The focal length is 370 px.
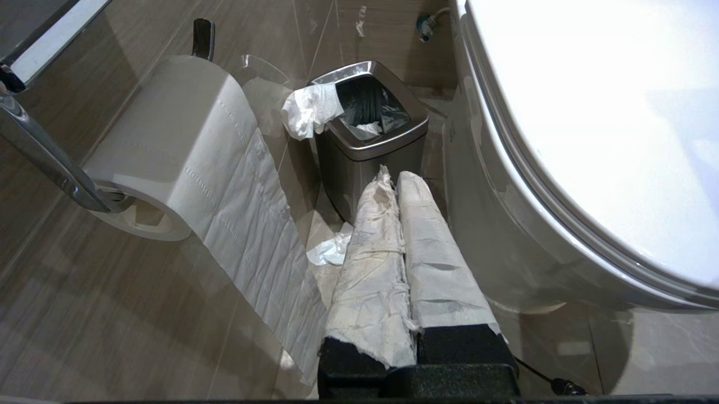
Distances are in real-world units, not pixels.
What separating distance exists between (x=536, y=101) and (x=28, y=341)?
1.679ft

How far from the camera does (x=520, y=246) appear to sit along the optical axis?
486mm

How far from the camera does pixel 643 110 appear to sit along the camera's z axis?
0.423 m

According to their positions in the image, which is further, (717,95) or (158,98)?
(717,95)

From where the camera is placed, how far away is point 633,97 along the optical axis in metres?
0.435

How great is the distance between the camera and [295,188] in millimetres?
743

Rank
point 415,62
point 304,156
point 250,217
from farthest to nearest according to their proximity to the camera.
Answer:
point 415,62 → point 304,156 → point 250,217

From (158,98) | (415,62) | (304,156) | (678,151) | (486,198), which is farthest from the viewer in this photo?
(415,62)

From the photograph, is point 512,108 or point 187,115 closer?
point 187,115

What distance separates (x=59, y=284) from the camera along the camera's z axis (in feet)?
0.765

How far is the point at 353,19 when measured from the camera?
1003 millimetres

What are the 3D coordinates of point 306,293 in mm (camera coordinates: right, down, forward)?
(-66, 107, 461)

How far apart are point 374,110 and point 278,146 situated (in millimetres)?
267

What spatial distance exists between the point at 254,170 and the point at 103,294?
0.145 metres

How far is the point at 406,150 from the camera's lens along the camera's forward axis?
2.194 ft

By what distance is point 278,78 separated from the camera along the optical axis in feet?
1.914

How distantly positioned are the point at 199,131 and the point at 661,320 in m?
0.893

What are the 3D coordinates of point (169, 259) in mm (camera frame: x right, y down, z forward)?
(-181, 49, 349)

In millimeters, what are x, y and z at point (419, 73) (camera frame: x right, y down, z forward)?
(188, -417, 1119)

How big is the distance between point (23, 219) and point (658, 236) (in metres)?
0.490

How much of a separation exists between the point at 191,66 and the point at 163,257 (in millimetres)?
193

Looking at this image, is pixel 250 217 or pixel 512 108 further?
pixel 512 108

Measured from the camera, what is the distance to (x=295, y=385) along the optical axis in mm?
700
